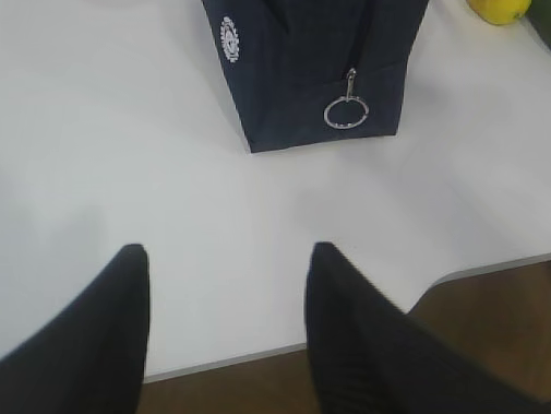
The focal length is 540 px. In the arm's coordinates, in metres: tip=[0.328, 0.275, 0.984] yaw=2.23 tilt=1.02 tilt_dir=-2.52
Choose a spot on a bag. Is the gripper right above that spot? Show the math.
Bag: at (306, 15)
Spot straight below the gripper: below the image
Gap right in the image ≈ 0.055 m
Gap up in the image ≈ 0.204 m
Image right, in the arm's axes = (cos(yaw), sin(yaw)) = (cos(2.23), sin(2.23)) = (-0.612, 0.790)
Image up, in the arm's axes = (-sin(yaw), cos(yaw)) = (-0.790, -0.612)
Move = gap right × image right + gap up × image up = 0.055 × (-0.612, 0.790) + 0.204 × (-0.790, -0.612) = (-0.195, -0.081) m
Target = tip + move = (0.328, 0.275) + (-0.195, -0.081) = (0.133, 0.194) m
Length of the move = √((-0.195)² + (-0.081)²) = 0.211 m
Lined up (within 0.02 m)? 0.211 ≥ 0.02, so no
